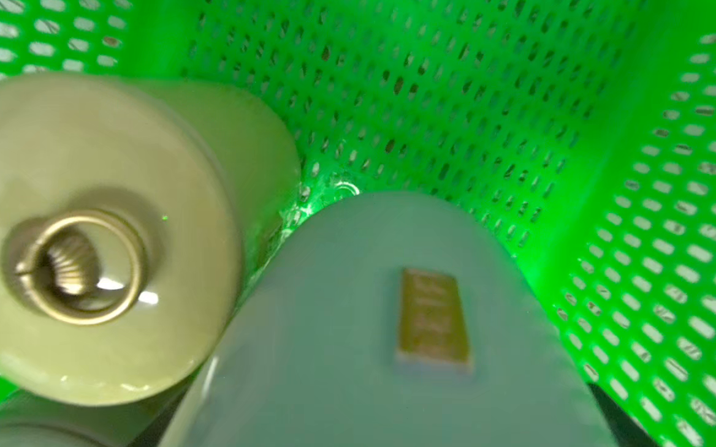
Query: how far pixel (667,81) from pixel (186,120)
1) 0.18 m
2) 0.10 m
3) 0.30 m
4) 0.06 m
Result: 1) 0.18 m
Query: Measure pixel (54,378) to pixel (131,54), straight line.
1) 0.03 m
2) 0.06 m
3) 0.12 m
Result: 3) 0.12 m
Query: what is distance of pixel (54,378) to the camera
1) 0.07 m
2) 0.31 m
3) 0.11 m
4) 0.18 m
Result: 3) 0.11 m
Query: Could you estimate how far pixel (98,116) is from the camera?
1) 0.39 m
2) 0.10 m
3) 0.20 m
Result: 2) 0.10 m
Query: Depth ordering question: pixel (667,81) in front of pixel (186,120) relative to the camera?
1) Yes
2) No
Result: 2) No
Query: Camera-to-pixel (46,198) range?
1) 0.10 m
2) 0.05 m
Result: 1) 0.10 m
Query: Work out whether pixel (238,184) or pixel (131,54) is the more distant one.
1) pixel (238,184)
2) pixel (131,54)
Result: 2) pixel (131,54)
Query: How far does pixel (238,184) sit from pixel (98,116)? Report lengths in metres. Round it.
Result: 0.03 m.
